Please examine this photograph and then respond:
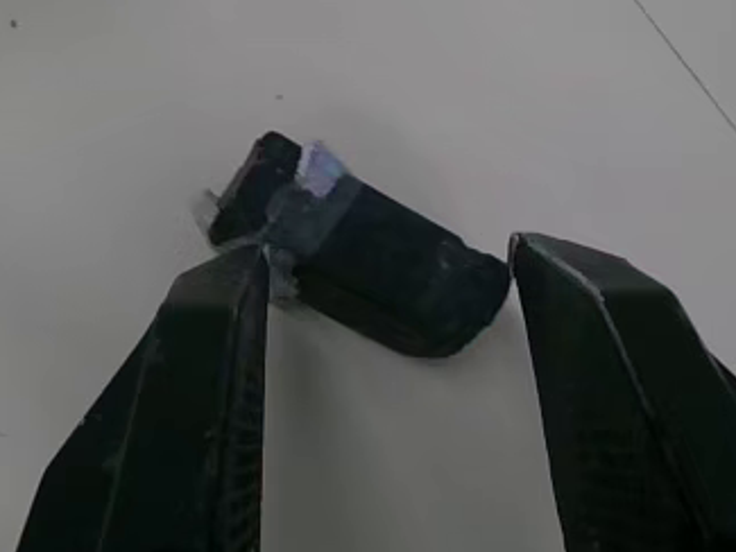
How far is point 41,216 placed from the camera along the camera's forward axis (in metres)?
0.110

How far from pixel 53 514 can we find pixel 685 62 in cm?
13.1

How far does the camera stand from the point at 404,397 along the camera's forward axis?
12.1cm

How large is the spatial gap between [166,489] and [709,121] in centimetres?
12.2

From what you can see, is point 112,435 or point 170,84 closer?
point 112,435

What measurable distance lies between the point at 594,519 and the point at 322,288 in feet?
0.143

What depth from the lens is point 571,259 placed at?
9.2cm

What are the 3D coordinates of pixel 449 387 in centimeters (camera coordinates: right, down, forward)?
(1.1, 1.5, 12.3)

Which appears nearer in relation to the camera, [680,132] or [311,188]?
[311,188]

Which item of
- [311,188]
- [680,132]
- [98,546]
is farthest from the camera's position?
[680,132]

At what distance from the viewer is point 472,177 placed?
133 millimetres

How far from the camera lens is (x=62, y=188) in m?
0.111

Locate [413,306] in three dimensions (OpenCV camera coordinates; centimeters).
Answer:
(0.5, 0.4, 11.2)

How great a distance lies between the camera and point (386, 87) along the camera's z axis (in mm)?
132

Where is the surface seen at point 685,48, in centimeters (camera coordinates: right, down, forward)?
(5.5, -4.0, 15.5)

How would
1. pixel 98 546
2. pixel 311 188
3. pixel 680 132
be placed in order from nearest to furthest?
pixel 98 546 → pixel 311 188 → pixel 680 132

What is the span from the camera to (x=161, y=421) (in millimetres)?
68

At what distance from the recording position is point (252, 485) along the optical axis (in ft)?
0.258

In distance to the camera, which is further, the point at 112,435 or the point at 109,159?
the point at 109,159

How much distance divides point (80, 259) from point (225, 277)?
0.034m

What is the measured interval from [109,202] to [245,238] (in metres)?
0.019

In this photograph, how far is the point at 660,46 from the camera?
153 mm

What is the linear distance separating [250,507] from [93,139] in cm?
5.8
